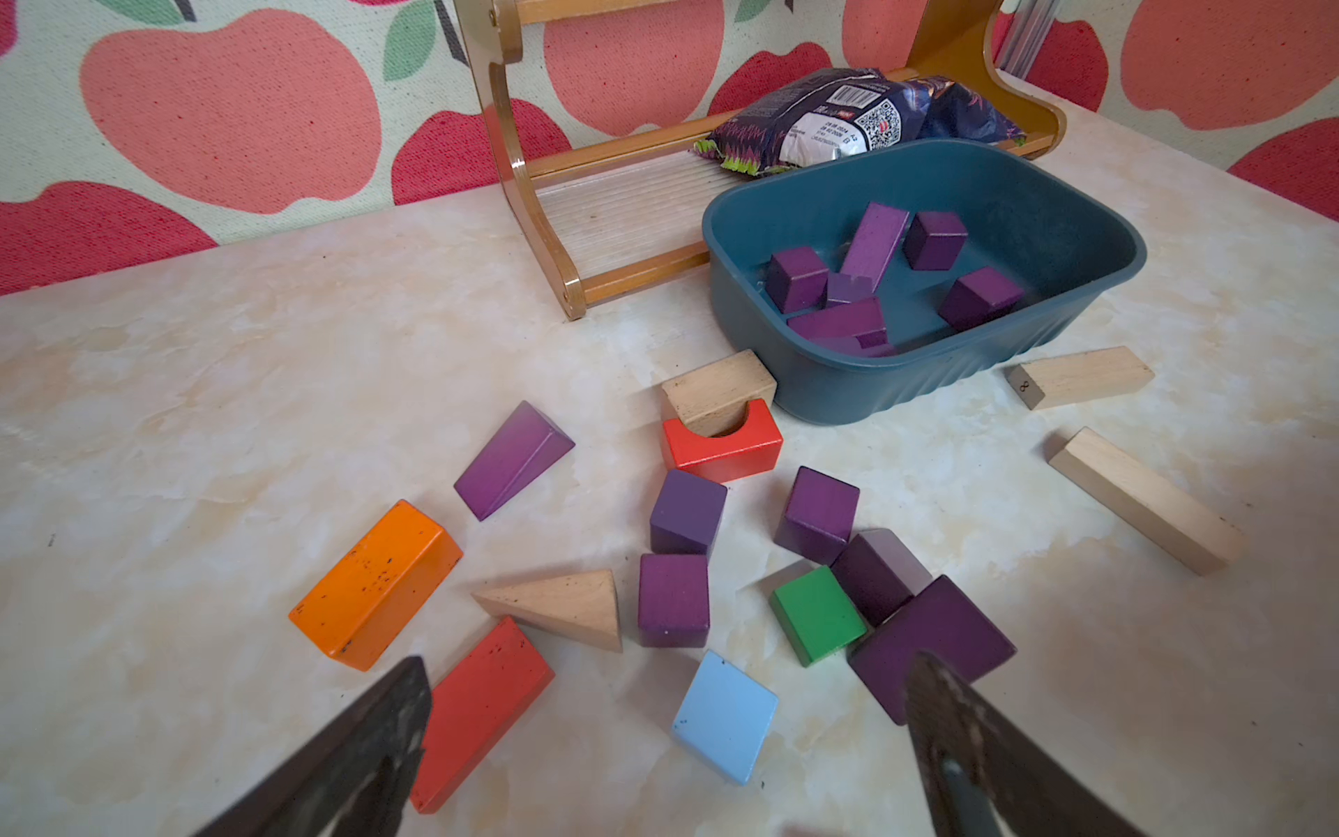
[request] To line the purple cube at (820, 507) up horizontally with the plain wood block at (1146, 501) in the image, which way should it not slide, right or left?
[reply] left
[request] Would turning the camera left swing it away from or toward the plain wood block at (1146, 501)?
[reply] away from
